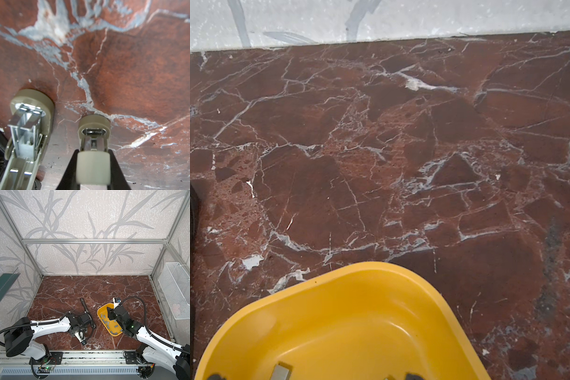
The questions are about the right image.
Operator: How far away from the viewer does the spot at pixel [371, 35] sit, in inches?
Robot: approx. 21.5in
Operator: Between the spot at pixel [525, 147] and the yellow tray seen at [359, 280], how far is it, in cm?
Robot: approx. 23.3cm
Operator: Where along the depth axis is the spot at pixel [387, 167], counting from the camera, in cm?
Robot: approx. 35.6cm
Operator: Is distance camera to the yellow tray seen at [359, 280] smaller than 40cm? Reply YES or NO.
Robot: YES
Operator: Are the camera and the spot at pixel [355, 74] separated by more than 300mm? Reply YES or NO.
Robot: YES
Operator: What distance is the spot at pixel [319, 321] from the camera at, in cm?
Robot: approx. 23.9cm
